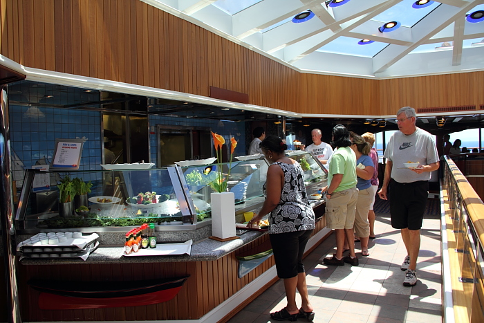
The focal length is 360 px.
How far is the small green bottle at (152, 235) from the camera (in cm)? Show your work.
Edge pixels: (151, 223), (153, 248)
True span ≈ 20.9 cm
Span in pixels = √((153 - 151)² + (248 - 223)²) = 25 px
Distance = focal length · true span / span in pixels = 360 · 20.9 / 25 = 301.0 cm
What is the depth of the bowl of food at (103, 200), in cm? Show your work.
Edge pixels: (88, 200), (121, 200)
True span ≈ 29.9 cm
Span in pixels = 121 - 88 = 33 px
Distance = focal length · true span / span in pixels = 360 · 29.9 / 33 = 326.2 cm
